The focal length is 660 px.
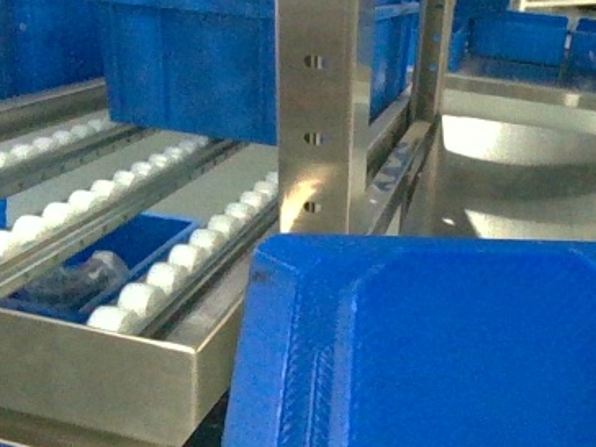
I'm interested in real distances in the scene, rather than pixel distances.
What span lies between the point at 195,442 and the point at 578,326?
0.04 meters

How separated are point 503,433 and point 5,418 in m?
0.44

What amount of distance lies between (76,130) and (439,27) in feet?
1.77

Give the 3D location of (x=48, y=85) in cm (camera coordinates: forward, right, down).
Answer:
(101.4, -36.0, -20.0)

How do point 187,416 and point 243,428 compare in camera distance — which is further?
point 187,416

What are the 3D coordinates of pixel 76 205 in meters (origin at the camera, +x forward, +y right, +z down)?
(0.621, -0.197, -0.016)

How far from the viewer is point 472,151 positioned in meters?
0.97

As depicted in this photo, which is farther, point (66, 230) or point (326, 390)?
point (66, 230)

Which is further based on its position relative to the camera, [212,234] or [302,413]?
[212,234]

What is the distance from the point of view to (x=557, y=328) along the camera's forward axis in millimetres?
64

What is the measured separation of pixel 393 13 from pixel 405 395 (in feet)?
3.20

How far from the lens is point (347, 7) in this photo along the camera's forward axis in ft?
1.26

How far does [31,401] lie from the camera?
0.42 m

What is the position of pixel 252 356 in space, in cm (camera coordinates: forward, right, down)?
(6.6, -0.4, 1.3)

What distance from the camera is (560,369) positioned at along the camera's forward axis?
6.3 centimetres

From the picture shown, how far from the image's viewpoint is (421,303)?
0.219ft

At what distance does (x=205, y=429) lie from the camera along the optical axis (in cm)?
7.6

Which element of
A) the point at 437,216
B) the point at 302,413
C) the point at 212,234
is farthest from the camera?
the point at 437,216

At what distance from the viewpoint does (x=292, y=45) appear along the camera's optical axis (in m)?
0.40

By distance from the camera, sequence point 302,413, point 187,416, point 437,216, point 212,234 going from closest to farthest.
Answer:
point 302,413
point 187,416
point 212,234
point 437,216

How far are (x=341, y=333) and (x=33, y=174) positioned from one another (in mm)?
771

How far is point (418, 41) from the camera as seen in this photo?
101.9 cm

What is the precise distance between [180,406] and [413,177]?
559 millimetres
